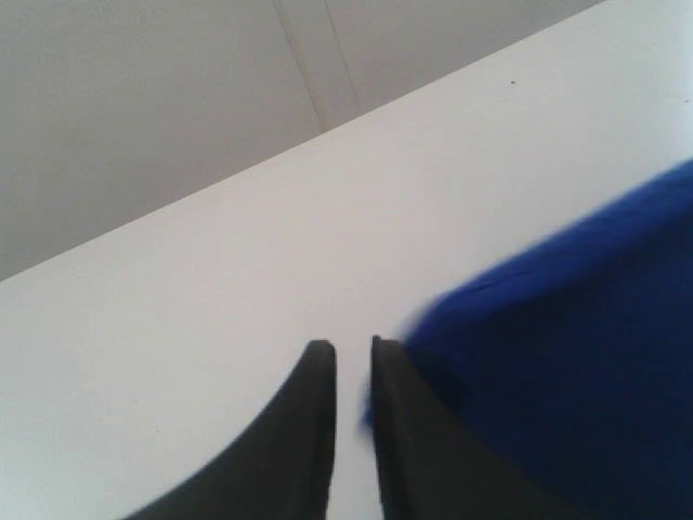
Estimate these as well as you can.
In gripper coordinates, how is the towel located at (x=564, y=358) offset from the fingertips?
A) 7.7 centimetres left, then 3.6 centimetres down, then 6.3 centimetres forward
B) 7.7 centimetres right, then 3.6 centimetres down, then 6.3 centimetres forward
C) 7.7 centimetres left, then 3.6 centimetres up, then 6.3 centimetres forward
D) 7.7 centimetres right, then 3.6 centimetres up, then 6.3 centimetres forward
B) 7.7 centimetres right, then 3.6 centimetres down, then 6.3 centimetres forward
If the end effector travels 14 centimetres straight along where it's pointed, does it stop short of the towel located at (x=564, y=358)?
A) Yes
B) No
B) No
